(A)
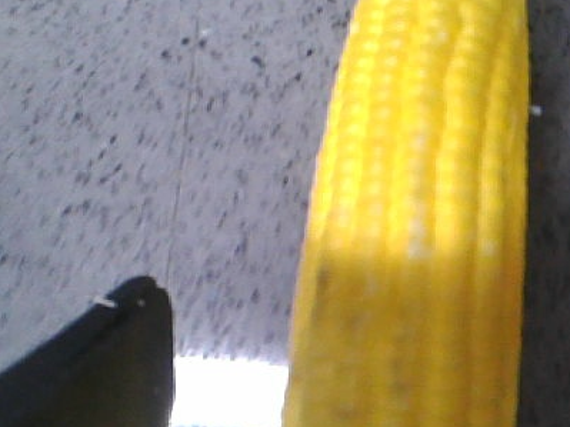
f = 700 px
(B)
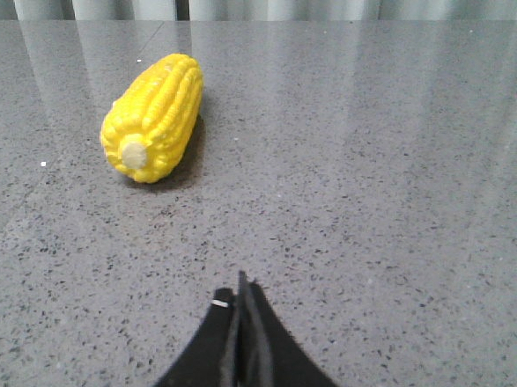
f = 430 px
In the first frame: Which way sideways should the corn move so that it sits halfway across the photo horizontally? left
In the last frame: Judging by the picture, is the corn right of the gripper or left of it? left
